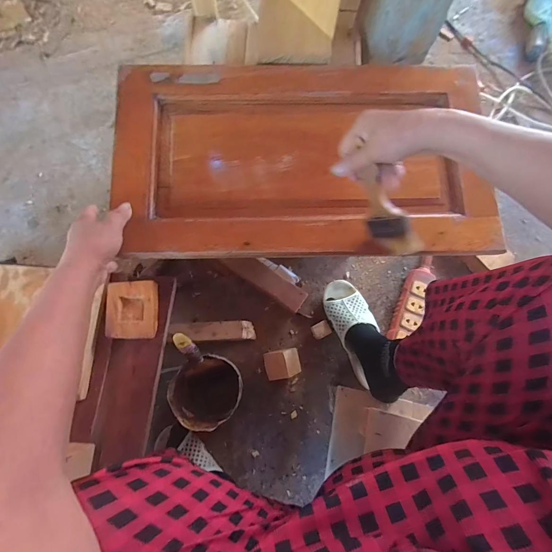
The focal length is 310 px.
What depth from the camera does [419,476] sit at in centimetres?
22.8

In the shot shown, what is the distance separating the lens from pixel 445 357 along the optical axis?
35.3cm

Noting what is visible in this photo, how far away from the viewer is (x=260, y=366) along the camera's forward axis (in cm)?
63.5

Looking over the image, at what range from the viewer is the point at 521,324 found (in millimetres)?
263

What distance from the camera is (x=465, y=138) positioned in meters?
0.283

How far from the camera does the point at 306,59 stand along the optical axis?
531 millimetres

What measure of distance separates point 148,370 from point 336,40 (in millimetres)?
661

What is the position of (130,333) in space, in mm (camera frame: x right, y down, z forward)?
(-208, 83, 442)

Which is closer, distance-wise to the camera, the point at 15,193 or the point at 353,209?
the point at 353,209

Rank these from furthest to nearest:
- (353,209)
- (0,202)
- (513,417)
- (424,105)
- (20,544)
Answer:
(0,202) → (424,105) → (353,209) → (513,417) → (20,544)

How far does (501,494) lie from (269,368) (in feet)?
1.452

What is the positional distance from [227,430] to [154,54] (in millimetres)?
1011

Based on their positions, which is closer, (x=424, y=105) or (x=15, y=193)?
(x=424, y=105)

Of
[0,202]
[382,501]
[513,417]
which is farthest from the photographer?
[0,202]

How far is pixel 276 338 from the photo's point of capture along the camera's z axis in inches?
26.09

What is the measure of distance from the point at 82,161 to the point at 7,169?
185 millimetres

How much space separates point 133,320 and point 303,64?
1.658ft

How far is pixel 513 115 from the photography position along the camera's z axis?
33.14 inches

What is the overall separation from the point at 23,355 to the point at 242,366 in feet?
1.406

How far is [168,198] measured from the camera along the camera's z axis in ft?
1.579

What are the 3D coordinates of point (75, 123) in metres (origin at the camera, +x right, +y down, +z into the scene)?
(-0.527, -0.402, 0.815)

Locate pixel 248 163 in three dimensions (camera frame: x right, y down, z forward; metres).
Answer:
(-0.044, -0.183, 0.506)

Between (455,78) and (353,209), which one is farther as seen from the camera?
(455,78)
